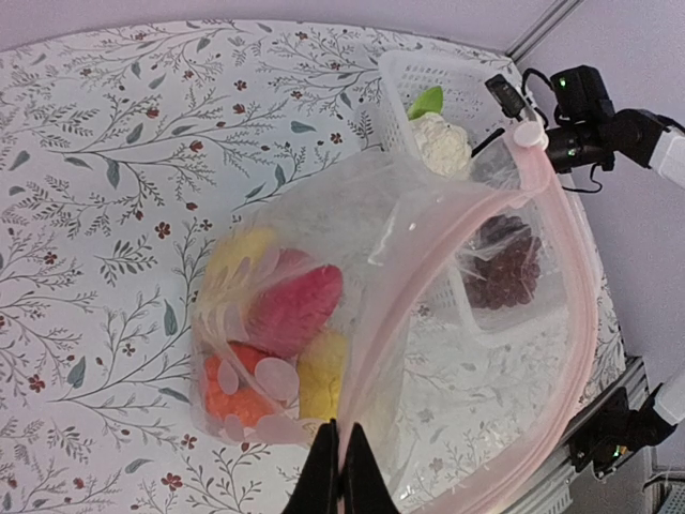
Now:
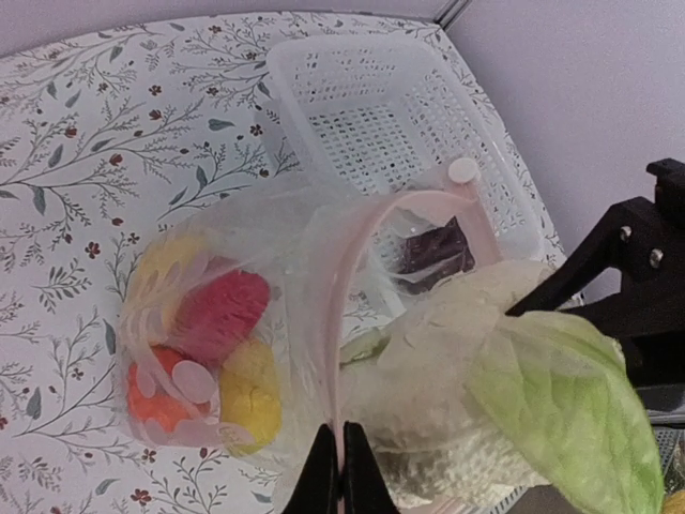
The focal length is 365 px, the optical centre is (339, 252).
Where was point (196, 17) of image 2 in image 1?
[283, 21]
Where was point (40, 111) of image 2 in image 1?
[122, 88]
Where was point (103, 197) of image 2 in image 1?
[179, 180]
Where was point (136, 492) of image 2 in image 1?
[168, 476]
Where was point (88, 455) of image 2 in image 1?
[124, 432]
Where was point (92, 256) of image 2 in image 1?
[161, 236]
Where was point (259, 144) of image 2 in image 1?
[338, 151]
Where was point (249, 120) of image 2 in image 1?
[330, 127]
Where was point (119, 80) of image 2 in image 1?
[205, 70]
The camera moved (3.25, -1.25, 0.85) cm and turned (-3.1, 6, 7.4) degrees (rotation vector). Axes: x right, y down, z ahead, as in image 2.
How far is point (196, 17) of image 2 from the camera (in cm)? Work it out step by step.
Same point in image 1: (283, 21)
Lens distortion: too large to triangulate
Estimated depth ≈ 43.7 cm
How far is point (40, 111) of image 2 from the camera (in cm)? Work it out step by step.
Same point in image 1: (122, 88)
Lens distortion: too large to triangulate
Estimated depth ≈ 31.4 cm
